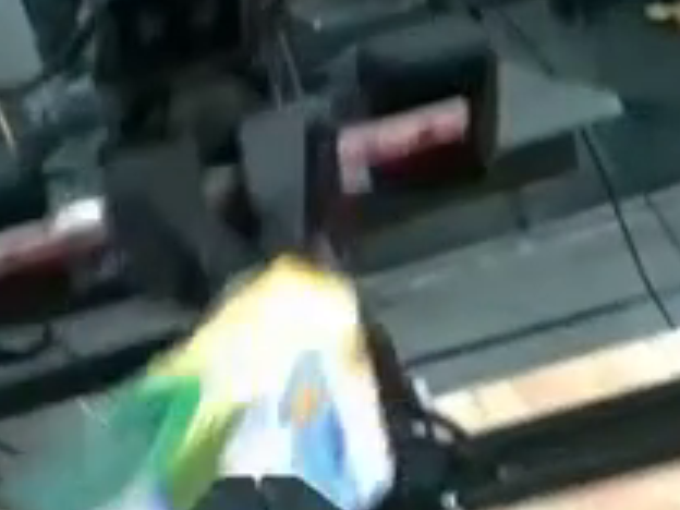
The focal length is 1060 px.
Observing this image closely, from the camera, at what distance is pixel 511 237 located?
3826 mm

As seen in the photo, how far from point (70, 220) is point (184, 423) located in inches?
4.45

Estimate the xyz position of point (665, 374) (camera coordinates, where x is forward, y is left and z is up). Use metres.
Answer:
(0.790, -0.225, -0.086)

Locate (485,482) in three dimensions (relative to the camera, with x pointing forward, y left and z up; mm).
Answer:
(689, -90, -146)

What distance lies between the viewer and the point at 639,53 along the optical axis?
368.1cm

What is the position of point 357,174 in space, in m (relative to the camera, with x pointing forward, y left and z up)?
(0.330, -0.004, 0.024)

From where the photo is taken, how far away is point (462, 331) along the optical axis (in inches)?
130.01

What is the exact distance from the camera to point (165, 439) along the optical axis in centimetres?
23.3

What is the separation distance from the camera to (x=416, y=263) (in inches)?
148.01

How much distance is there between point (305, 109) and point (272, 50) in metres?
0.03

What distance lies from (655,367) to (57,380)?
543mm

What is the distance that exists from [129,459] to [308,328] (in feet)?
0.17

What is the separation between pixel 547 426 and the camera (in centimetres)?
73.9

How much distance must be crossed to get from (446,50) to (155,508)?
19.4cm

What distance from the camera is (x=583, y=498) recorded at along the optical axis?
66.8 centimetres

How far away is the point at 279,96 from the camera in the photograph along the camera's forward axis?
337 mm

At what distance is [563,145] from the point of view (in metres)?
1.05
